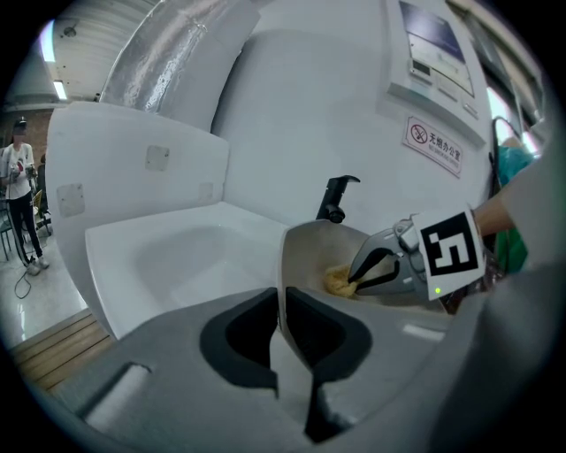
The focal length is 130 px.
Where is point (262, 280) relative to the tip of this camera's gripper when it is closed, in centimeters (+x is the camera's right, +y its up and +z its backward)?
(-5.2, -7.8, -18.4)

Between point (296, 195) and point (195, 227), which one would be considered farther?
point (296, 195)

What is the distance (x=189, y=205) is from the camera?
0.363 meters

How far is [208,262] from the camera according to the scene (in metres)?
0.275

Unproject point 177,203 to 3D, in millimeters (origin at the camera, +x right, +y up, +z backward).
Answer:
(-294, 58, -320)

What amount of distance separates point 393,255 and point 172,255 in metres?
0.358

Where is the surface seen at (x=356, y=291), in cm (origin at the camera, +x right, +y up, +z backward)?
(13.0, -11.7, -19.7)

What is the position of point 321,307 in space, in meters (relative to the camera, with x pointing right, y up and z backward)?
(0.025, -0.051, -0.072)

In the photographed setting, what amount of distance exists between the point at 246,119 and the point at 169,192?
0.357 metres

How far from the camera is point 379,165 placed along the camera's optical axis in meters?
0.319

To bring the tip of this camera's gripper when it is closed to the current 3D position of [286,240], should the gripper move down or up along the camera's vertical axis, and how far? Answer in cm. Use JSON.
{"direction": "up", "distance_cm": 3.4}

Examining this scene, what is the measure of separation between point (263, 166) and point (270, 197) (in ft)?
0.347

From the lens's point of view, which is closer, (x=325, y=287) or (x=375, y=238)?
(x=375, y=238)

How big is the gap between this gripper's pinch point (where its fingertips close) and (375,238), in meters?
0.155

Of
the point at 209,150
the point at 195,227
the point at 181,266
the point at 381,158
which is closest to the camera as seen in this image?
the point at 181,266

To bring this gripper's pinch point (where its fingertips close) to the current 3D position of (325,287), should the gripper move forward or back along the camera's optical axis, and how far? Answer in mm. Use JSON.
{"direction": "forward", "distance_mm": 106}

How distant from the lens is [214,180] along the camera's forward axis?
1.398 feet

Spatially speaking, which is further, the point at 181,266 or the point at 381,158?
the point at 381,158

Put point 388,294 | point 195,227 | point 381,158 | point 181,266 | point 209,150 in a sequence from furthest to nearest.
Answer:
1. point 209,150
2. point 381,158
3. point 195,227
4. point 181,266
5. point 388,294

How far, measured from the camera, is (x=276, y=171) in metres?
0.413

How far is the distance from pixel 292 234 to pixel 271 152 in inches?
13.54

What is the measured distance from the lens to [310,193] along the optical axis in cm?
39.6

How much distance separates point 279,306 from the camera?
10.0cm

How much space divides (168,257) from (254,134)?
43.8 centimetres

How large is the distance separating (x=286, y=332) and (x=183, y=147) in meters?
0.440

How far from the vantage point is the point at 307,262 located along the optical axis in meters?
0.204

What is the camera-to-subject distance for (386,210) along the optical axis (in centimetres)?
33.7
